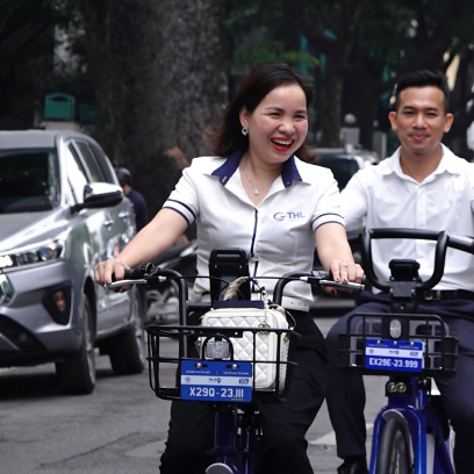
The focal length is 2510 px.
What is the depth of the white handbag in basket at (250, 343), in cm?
636.3
